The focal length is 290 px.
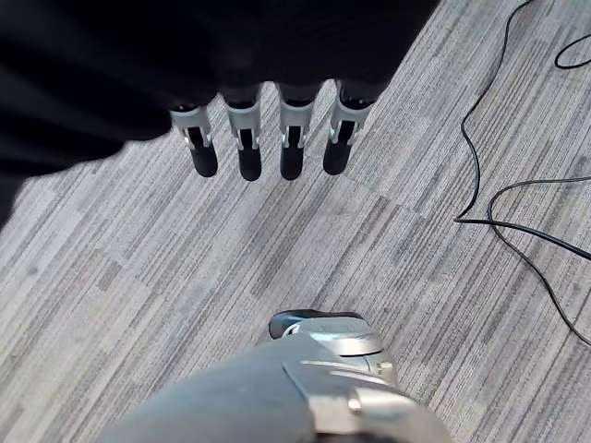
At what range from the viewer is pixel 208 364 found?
54.2 cm

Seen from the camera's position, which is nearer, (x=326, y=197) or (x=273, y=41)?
(x=273, y=41)

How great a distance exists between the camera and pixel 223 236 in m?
0.577

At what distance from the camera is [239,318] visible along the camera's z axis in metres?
0.551

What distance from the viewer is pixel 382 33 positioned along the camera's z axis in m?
0.064

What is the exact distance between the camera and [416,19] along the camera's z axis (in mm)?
62

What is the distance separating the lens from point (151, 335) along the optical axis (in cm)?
56.6

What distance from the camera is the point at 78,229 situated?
61.3 centimetres

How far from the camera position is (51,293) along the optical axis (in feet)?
1.984

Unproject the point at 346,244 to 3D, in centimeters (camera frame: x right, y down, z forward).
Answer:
(11.2, 1.1, 55.2)

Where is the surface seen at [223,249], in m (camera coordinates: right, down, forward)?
(-0.130, 0.022, 0.573)

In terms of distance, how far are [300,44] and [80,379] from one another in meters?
0.733

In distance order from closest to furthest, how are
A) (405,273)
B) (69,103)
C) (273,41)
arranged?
(273,41) → (69,103) → (405,273)

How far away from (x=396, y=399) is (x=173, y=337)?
479 millimetres

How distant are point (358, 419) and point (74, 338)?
0.636 m

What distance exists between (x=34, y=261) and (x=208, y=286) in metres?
0.394

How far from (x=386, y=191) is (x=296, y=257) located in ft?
0.712

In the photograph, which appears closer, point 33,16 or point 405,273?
point 33,16

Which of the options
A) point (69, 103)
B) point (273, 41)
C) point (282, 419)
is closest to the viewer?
point (273, 41)

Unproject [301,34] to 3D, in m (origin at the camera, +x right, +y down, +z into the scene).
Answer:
(0.003, -0.043, 0.061)

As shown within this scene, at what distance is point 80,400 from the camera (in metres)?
0.569
